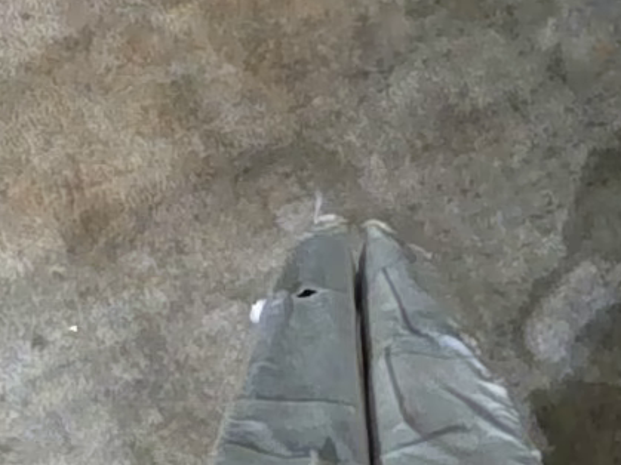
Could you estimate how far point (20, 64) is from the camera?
51.3 centimetres

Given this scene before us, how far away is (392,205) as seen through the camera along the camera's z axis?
0.525 metres

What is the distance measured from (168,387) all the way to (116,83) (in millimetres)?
168

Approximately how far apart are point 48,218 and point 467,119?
0.764 ft

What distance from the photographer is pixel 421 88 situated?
522mm

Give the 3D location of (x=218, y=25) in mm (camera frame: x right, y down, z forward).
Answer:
(-50, -109, 516)

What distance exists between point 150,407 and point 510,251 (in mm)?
217

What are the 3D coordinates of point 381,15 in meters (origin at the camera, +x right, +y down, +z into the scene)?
(0.036, -0.114, 0.519)

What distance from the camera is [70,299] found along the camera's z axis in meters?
0.521

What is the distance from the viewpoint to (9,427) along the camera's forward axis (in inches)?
20.60

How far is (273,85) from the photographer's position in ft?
1.702

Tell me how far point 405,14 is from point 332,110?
6.3 cm

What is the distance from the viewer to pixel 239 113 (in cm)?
51.9

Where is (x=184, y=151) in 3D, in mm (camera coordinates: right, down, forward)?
(-69, -43, 519)

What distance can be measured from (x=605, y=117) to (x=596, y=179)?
33 mm

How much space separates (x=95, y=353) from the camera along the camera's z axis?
0.523m

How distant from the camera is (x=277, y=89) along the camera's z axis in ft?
1.703
